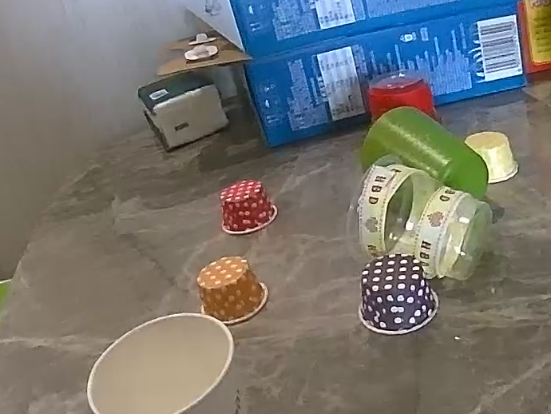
Seen from the camera, of the white paper cup seen at column 164, row 388 and the red cup seen at column 244, row 205 the further one is the red cup.
The true width of the red cup seen at column 244, row 205 is 4.4 cm.
